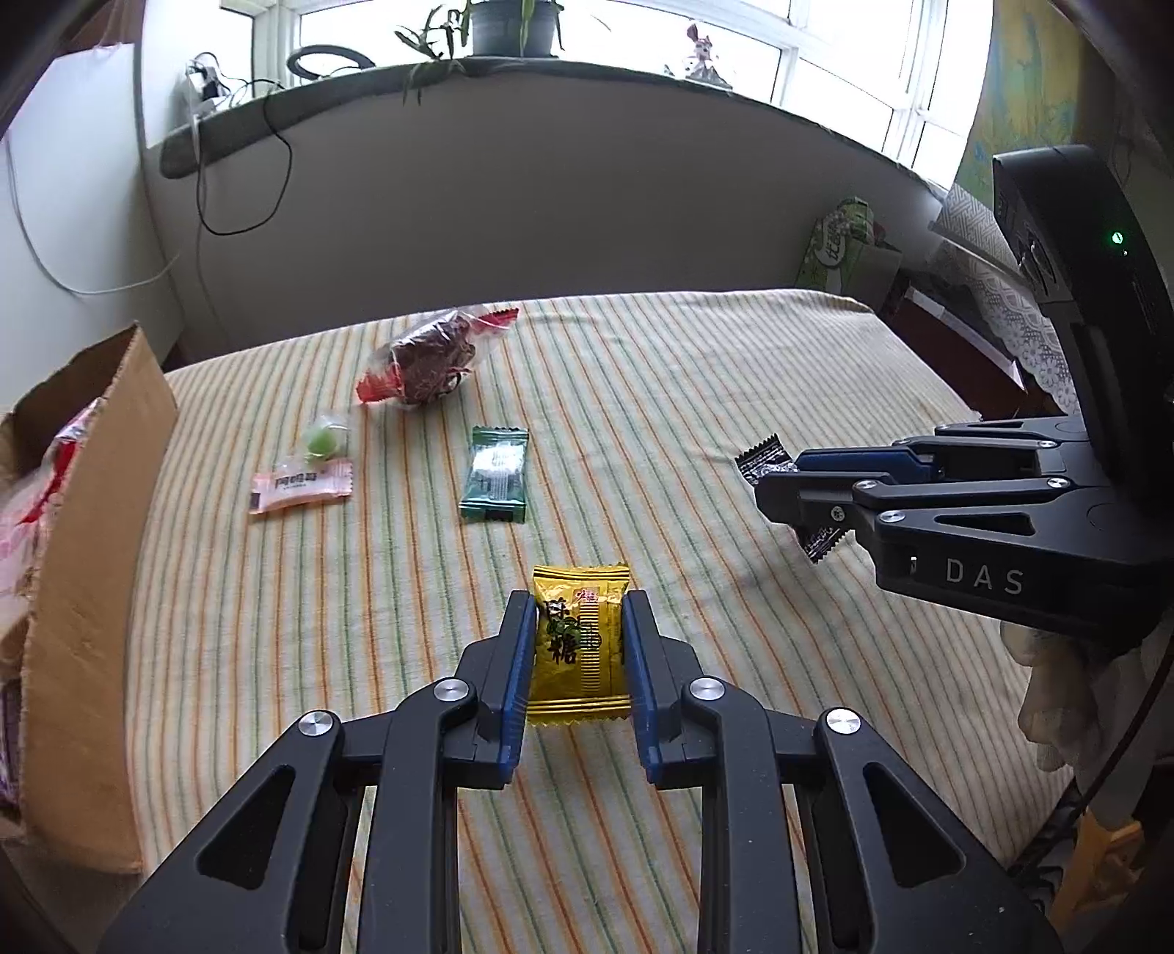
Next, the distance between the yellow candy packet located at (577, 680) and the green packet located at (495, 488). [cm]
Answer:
8.8
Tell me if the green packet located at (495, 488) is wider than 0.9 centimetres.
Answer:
yes
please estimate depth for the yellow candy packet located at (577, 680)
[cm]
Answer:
11.0
